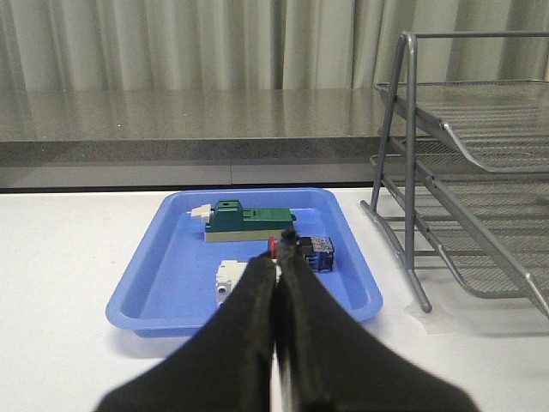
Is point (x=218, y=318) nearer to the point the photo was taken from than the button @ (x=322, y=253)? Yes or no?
Yes
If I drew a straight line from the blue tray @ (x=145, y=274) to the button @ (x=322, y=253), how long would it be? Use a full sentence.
The real-world distance between the blue tray @ (x=145, y=274) and the button @ (x=322, y=253) is approximately 20.0 centimeters.
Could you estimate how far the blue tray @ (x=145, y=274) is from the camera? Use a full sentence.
The range from the camera to the blue tray @ (x=145, y=274) is 46.7 centimeters.
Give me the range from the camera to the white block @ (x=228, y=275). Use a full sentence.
In this image, the depth of the white block @ (x=228, y=275) is roughly 42.5 centimeters.
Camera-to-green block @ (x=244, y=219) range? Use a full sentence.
From the viewpoint of this photo, the green block @ (x=244, y=219) is 56.2 centimeters away.
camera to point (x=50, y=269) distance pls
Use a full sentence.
From where the picture was taken, point (x=50, y=269) is about 51.5 centimeters away.
